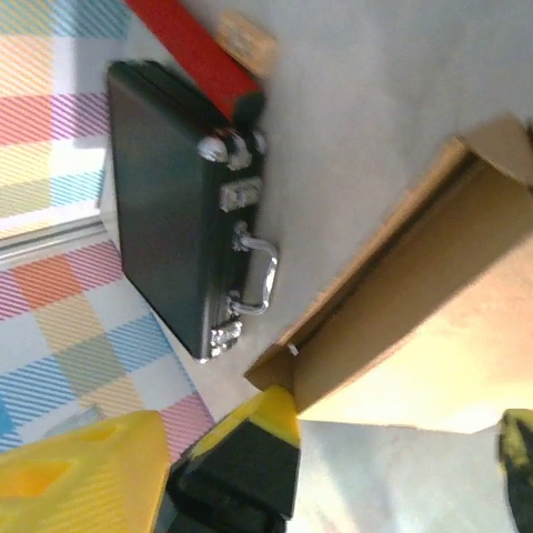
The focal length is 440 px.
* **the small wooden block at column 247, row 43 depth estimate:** 357 millimetres
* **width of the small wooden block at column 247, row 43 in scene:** 32 millimetres
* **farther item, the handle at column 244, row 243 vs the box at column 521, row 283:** the handle
